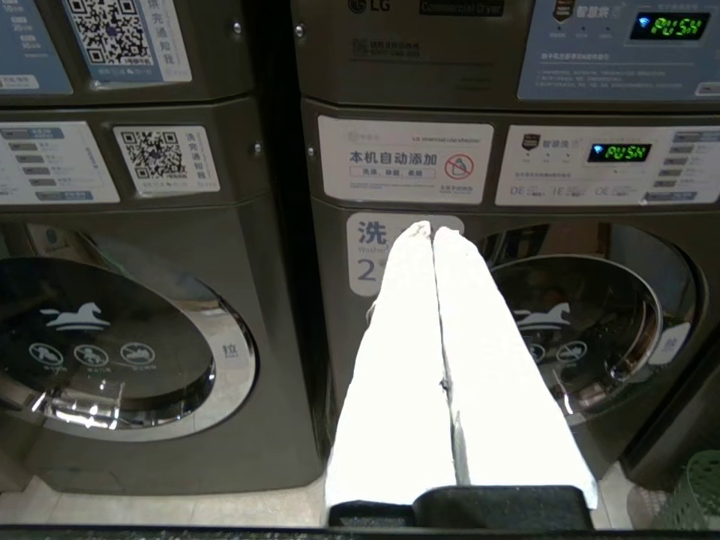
Operator: Trimming the image upward from its lower edge, which of the instruction sticker seen at column 397, row 162 or the washer seen at column 101, row 323 is the first to be trimmed off?
Robot: the washer
Operator: If the instruction sticker seen at column 397, row 162 tows the QR label seen at column 167, row 154 behind it, which way is the pair heading in the image, left or right?
Robot: right
Operator: If a scanner swept across the photo starting from its left edge, which would it reach first, the washer seen at column 101, row 323 or the instruction sticker seen at column 397, row 162?
Robot: the washer
Operator: Suppose the wrist-camera picture is spun 180 degrees. Of the washer seen at column 101, row 323 or the QR label seen at column 167, row 154, which ends up closer to the image's bottom?
Robot: the QR label
